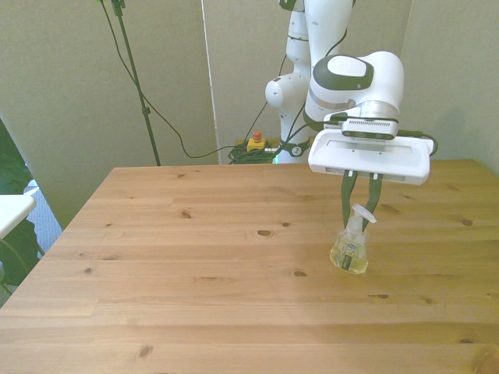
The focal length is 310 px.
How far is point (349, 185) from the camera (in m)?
0.527
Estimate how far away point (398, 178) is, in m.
0.526
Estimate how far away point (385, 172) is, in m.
0.513
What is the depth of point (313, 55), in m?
0.709
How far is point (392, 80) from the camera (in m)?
0.553
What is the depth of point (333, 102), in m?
0.581
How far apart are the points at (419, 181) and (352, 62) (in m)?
0.239
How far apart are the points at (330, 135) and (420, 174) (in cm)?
16.3
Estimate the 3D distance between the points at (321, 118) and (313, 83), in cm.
8.2
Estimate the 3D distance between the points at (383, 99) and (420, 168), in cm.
13.9
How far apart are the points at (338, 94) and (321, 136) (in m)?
0.082
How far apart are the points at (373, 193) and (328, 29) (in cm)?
39.9
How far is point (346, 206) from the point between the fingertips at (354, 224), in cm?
3.3
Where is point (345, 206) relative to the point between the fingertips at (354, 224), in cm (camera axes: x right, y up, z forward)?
-1.3, 3.1, 0.7
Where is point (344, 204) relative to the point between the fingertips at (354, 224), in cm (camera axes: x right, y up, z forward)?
-1.4, 3.3, 0.8
